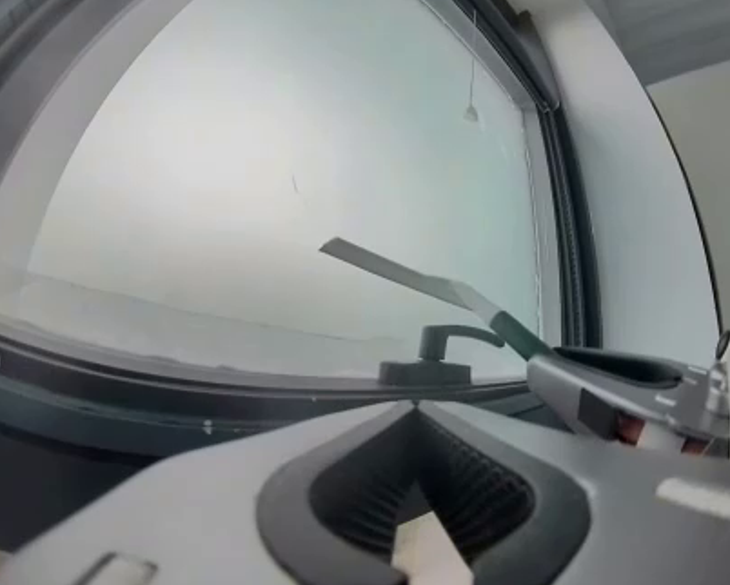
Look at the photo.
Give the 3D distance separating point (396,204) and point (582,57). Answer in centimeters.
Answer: 94 cm
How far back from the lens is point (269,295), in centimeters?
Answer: 21 cm
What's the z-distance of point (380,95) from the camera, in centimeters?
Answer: 29 cm
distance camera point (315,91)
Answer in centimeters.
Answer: 24 cm
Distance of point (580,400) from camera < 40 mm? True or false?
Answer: false
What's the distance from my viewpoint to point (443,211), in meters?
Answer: 0.34 m
